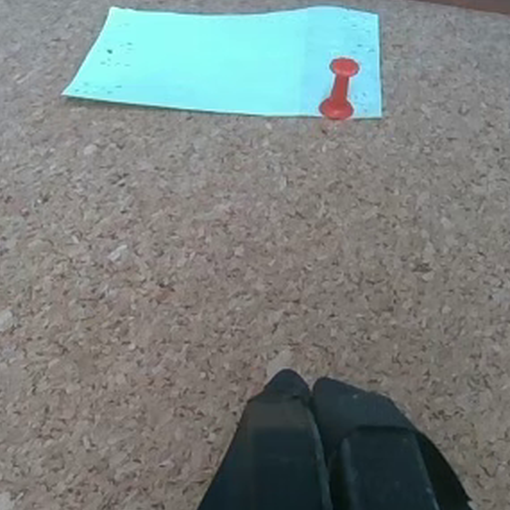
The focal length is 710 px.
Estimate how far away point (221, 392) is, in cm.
11.2
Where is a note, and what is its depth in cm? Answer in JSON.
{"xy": [224, 61], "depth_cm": 18.2}
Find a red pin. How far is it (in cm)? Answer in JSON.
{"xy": [339, 90], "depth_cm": 17.0}
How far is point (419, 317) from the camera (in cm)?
12.2
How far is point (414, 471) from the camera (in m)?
0.075
